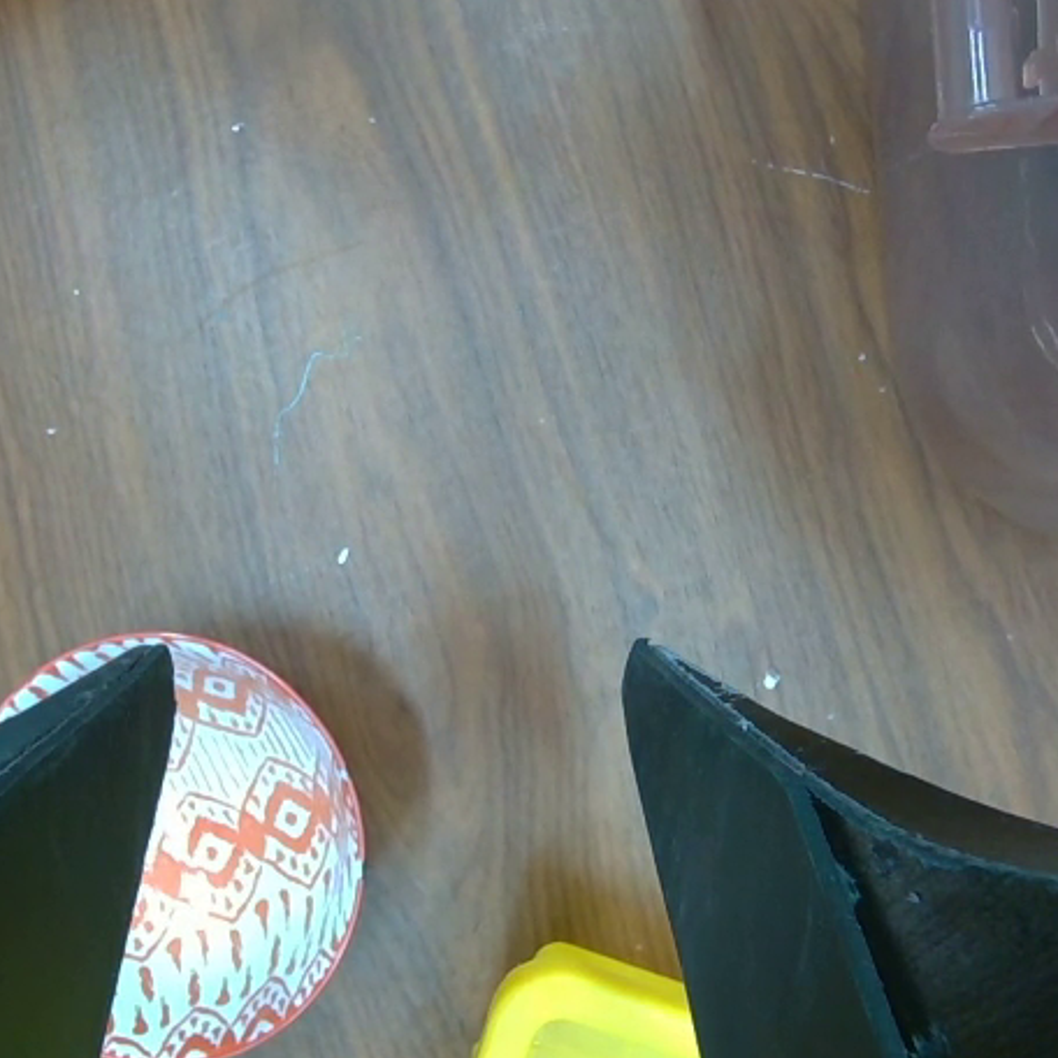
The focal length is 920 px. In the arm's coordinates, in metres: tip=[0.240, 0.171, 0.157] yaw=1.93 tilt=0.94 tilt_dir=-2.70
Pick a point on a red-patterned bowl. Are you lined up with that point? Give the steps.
Red-patterned bowl: pixel (254, 871)
Where the gripper would land if it went straight down: (445, 636)
Gap right in the image: about -0.059 m
Gap up in the image: about -0.074 m
Image right, in the arm's axes = (cos(yaw), sin(yaw)) = (cos(1.93), sin(1.93)) = (-0.352, 0.936)
Image up, in the arm's axes = (-sin(yaw), cos(yaw)) = (-0.936, -0.352)
Move = gap right * image right + gap up * image up = -0.059 * (-0.352, 0.936) + (-0.074) * (-0.936, -0.352) = (0.090, -0.029) m
Target = tip + move = (0.240, 0.171) + (0.090, -0.029) = (0.330, 0.142) m
Distance to move = sqrt(0.090^2 + (-0.029)^2) = 0.095 m
Lined up (within 0.02 m)? 0.095 >= 0.02, so no
